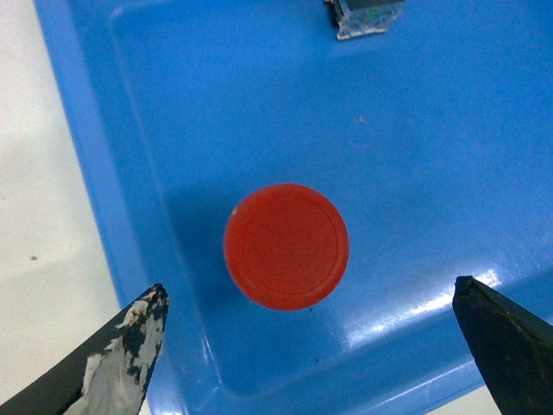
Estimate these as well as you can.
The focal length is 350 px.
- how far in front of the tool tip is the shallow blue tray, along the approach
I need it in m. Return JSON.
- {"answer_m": 0.116}
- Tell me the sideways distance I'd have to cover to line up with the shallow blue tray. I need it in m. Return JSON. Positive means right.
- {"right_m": 0.078}
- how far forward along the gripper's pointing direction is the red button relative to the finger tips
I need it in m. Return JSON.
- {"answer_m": 0.012}
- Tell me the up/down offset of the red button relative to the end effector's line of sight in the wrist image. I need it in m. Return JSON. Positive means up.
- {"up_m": 0.009}
